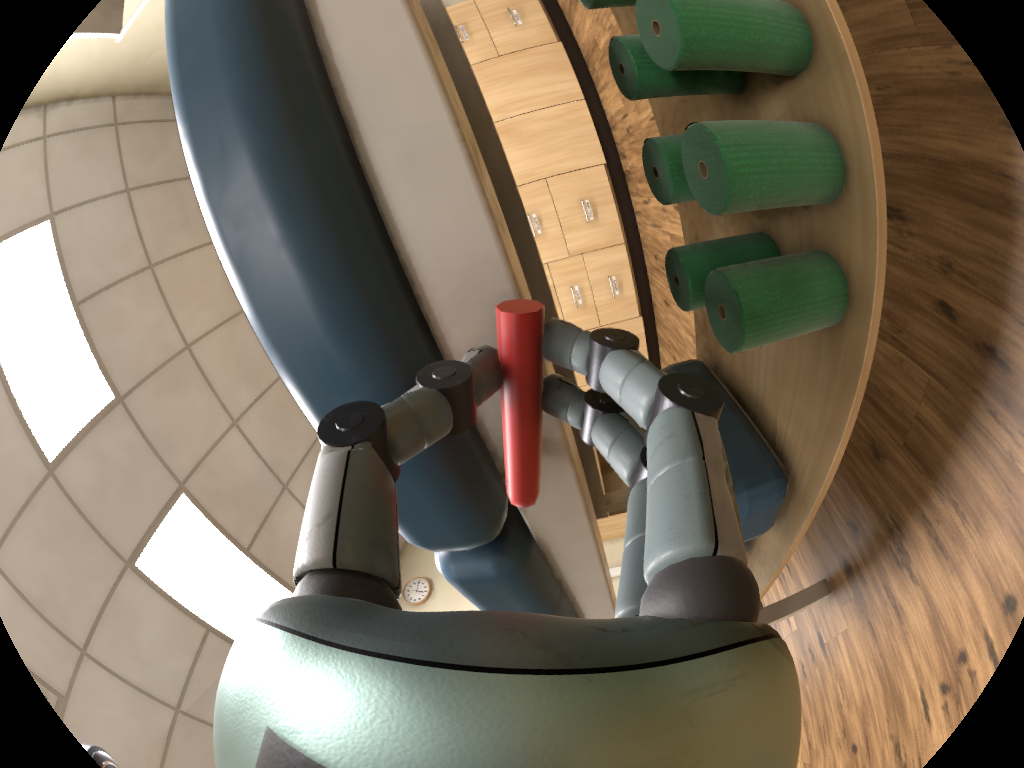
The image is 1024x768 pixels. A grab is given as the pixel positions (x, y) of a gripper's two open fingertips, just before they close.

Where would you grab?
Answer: [[720, 114], [743, 217]]

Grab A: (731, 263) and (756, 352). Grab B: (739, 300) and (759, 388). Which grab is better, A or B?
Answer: A

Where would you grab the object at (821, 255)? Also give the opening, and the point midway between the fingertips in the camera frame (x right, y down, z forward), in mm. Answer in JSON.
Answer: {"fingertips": [[736, 259], [759, 352]], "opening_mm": 90, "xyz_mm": [221, -73, 256]}

